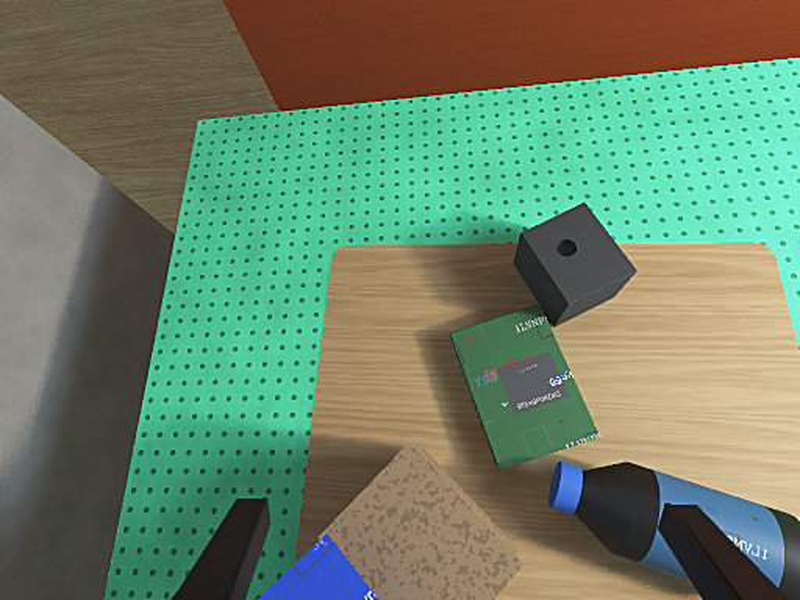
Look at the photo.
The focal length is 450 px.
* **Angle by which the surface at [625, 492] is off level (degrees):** 35°
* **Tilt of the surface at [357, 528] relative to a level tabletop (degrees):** 0°
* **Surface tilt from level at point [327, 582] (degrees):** 25°
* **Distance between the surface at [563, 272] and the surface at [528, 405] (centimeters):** 10cm
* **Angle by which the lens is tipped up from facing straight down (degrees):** 22°
